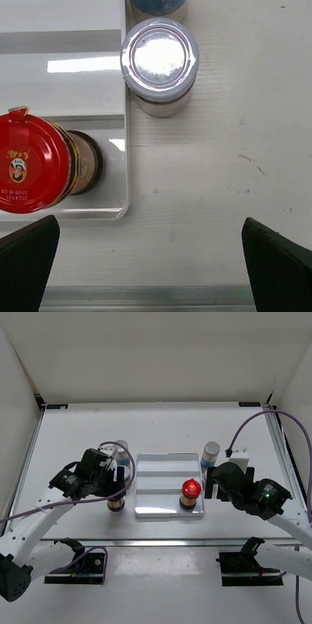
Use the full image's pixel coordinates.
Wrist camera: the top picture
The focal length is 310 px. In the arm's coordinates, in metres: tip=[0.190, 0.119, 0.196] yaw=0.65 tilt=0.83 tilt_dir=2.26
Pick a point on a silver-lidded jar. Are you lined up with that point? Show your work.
Silver-lidded jar: pixel (160, 63)
Where the gripper would land if it went straight down: (164, 195)
Offset right in the picture ≈ 0.000 m
Offset up in the picture ≈ 0.108 m
Picture right, in the arm's axes = (cos(yaw), sin(yaw)) = (cos(0.65), sin(0.65)) = (0.796, 0.605)
Picture up, in the arm's axes = (-sin(yaw), cos(yaw)) = (-0.605, 0.796)
Move = offset right × picture right + offset up × picture up = 0.000 × (0.796, 0.605) + 0.108 × (-0.605, 0.796) = (-0.065, 0.086) m
New position = tip + move = (0.190, 0.119) + (-0.065, 0.086) = (0.125, 0.205) m
Length of the move = √((-0.065)² + 0.086²) = 0.108 m
Lined up (within 0.02 m)? 0.108 ≥ 0.02, so no
